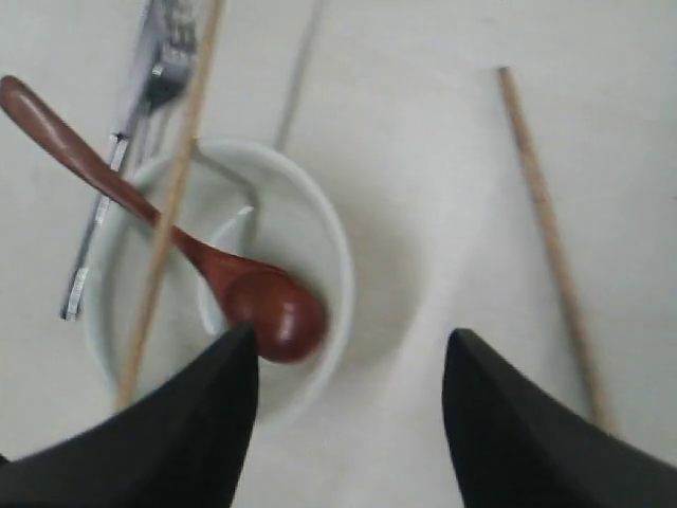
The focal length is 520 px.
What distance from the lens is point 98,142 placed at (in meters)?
0.310

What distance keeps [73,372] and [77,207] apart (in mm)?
97

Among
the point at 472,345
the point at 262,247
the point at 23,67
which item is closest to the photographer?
the point at 472,345

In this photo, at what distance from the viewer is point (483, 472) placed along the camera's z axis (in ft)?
0.299

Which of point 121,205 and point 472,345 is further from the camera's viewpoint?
point 121,205

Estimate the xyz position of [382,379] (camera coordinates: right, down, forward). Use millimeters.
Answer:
(21, 68, 242)

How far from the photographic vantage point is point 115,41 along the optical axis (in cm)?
30.7

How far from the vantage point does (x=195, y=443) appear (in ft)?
0.246

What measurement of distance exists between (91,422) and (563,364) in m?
0.259

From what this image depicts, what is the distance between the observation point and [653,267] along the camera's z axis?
203mm

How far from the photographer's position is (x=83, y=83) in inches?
12.44

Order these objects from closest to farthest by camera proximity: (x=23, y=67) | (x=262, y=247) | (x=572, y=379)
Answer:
(x=572, y=379)
(x=262, y=247)
(x=23, y=67)

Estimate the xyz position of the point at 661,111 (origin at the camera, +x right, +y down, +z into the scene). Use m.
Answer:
(0.125, -0.046, 0.202)

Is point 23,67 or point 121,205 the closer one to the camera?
point 121,205

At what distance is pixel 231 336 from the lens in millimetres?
107

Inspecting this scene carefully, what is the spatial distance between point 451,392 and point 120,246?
180 mm

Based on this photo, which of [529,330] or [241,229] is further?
[241,229]

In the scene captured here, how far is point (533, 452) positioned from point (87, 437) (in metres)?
0.059

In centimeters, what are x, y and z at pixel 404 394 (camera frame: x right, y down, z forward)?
(3.1, 7.4, 23.8)

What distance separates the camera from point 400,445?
0.782ft

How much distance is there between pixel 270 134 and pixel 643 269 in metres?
0.177

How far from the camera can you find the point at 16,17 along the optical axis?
341 millimetres

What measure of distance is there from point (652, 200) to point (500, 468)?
0.530ft
